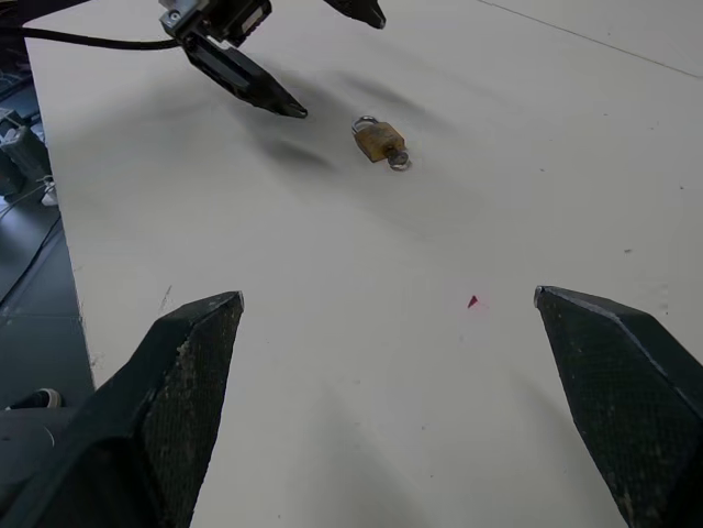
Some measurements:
How far is the spot at (x=129, y=374) from me, looking through this camera? [cm] Answer in a sentence.

The range from the camera to the spot at (x=129, y=374) is 6.3 cm.

Along the viewing direction, how far away is the padlock seen at (x=379, y=141)? [cm] Answer in a sentence.

The picture puts the padlock seen at (x=379, y=141) at a depth of 26.1 cm.

Judging from the image, how far is the padlock seen at (x=379, y=141) from the spot at (x=203, y=56)? [cm] Answer in a sentence.

Going straight from the padlock seen at (x=379, y=141) to the spot at (x=203, y=56) covers 11.1 cm.

I'd like to know which is nearer the camera: the spot at (x=203, y=56) or the spot at (x=45, y=101). Answer in a sentence.

Of the spot at (x=203, y=56) and the spot at (x=45, y=101), the lower depth value goes to the spot at (x=203, y=56).

Please determine how far apart the spot at (x=309, y=469) and the spot at (x=129, y=374) are. [cm] Answer in a sentence.

The vector from the spot at (x=309, y=469) to the spot at (x=129, y=374) has a length of 10.3 cm.

Which sits closer to the camera, the spot at (x=309, y=469) or the spot at (x=245, y=182), in this frame? Answer in a sentence.

When the spot at (x=309, y=469) and the spot at (x=245, y=182) are compared by distance to the camera, the closer is the spot at (x=309, y=469).

